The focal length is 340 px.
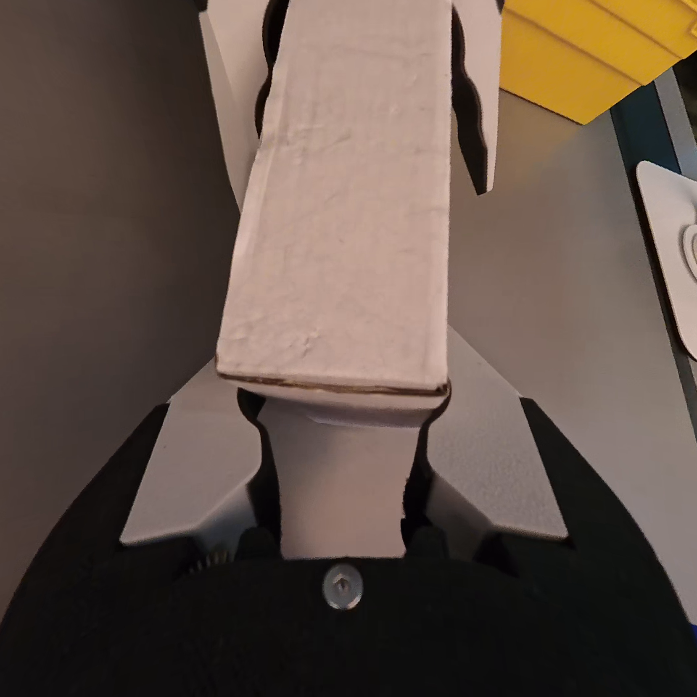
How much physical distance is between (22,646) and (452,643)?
0.06 m

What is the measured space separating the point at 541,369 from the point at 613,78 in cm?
27.0

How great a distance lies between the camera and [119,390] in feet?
0.48

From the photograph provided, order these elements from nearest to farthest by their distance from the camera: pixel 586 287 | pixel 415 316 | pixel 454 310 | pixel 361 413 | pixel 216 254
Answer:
pixel 415 316, pixel 361 413, pixel 216 254, pixel 454 310, pixel 586 287

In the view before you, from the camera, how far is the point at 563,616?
4.7cm

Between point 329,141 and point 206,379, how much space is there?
0.242 feet

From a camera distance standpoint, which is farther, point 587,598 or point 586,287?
point 586,287

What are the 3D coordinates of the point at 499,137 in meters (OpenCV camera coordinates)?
(0.130, -0.182, 0.293)

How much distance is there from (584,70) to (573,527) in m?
0.39

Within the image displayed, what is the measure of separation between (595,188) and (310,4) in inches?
13.43

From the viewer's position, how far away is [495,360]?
232 millimetres

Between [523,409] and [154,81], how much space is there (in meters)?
0.24

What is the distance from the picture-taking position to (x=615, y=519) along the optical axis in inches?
2.46

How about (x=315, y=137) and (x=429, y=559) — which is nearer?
(x=429, y=559)

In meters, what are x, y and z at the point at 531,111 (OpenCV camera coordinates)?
(0.172, -0.224, 0.321)

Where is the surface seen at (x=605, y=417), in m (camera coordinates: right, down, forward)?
(0.196, 0.053, 0.259)

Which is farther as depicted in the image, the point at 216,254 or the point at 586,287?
the point at 586,287

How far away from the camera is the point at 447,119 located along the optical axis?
0.09 metres

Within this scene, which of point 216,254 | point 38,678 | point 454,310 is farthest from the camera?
point 454,310

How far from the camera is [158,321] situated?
160 mm

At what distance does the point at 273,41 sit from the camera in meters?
0.13

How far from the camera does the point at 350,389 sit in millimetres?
73

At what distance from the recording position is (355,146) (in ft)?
0.29
